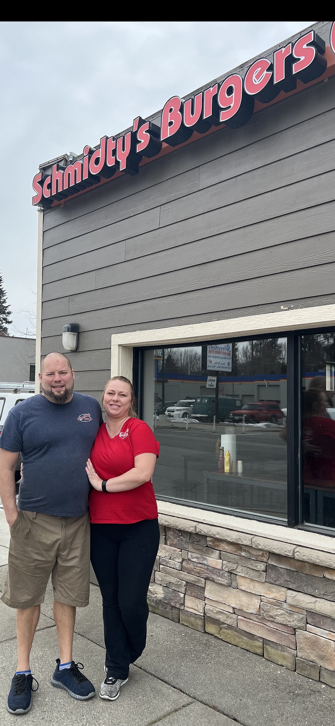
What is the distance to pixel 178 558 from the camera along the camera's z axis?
355cm

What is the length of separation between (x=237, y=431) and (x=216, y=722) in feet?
5.59

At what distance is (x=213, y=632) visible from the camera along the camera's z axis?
327cm

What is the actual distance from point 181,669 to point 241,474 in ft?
4.12

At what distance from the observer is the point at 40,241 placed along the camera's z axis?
534cm

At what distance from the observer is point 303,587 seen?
282 centimetres

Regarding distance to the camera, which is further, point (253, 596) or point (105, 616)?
point (253, 596)

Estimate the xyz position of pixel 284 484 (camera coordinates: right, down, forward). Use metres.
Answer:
(0.75, 0.78, 3.19)

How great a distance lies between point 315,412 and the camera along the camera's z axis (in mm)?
3075

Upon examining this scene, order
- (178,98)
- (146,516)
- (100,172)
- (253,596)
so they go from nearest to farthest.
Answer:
(146,516), (253,596), (178,98), (100,172)

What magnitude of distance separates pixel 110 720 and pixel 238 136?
3.55 m

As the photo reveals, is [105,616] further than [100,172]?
No

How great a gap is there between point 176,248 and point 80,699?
9.81 feet

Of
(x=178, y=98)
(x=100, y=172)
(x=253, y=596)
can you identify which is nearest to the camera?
(x=253, y=596)

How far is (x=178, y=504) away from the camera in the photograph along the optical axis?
150 inches

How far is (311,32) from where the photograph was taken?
2860 millimetres

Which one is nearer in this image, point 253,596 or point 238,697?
point 238,697

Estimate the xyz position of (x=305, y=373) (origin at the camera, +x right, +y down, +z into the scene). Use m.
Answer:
(0.86, 0.07, 3.12)

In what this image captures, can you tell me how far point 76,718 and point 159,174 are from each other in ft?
12.1

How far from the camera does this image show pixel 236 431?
11.6 ft

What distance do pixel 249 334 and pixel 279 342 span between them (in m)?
0.23

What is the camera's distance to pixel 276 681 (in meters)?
2.71

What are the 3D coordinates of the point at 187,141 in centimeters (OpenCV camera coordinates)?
(15, -169, 383)
